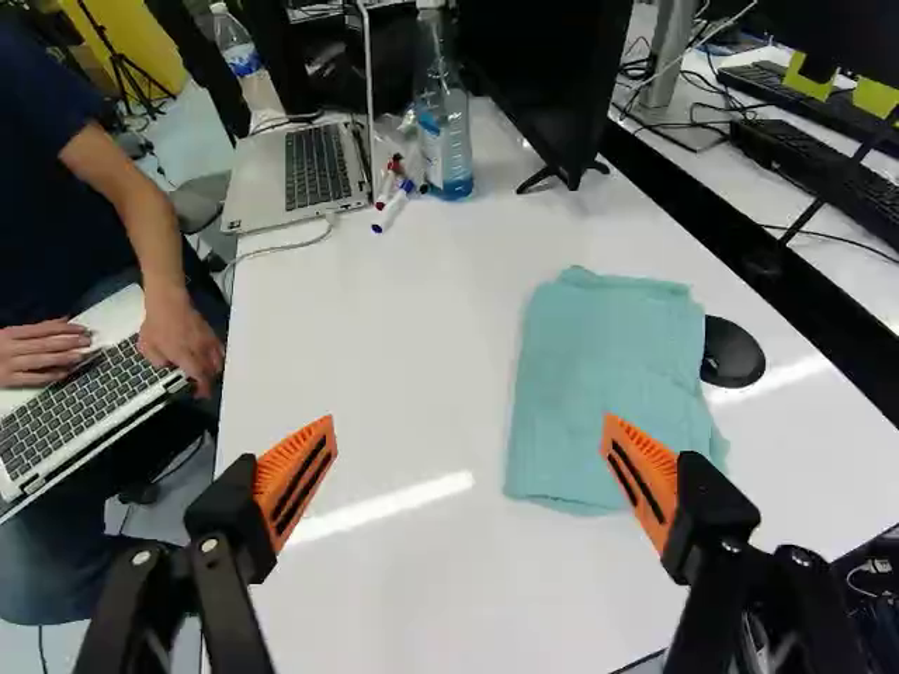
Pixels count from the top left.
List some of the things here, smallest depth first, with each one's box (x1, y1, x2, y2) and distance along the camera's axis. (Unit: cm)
1. teal cloth: [504, 267, 728, 515]; 33.2 cm
2. black computer mouse: [700, 316, 766, 388]; 33.5 cm
3. black computer monitor: [458, 0, 632, 190]; 41.6 cm
4. black tripod: [743, 105, 899, 278]; 41.9 cm
5. plastic water bottle: [414, 0, 473, 201]; 42.3 cm
6. black tripod: [516, 160, 610, 195]; 43.4 cm
7. marker pen: [371, 178, 416, 234]; 48.7 cm
8. marker pen: [375, 153, 402, 211]; 55.1 cm
9. silver laptop: [221, 0, 375, 234]; 56.1 cm
10. black keyboard: [285, 125, 353, 211]; 56.7 cm
11. black computer monitor: [239, 0, 319, 115]; 57.3 cm
12. plastic water bottle: [209, 1, 265, 107]; 59.4 cm
13. black keyboard: [718, 60, 899, 159]; 65.2 cm
14. black tripod: [77, 0, 176, 119]; 267.3 cm

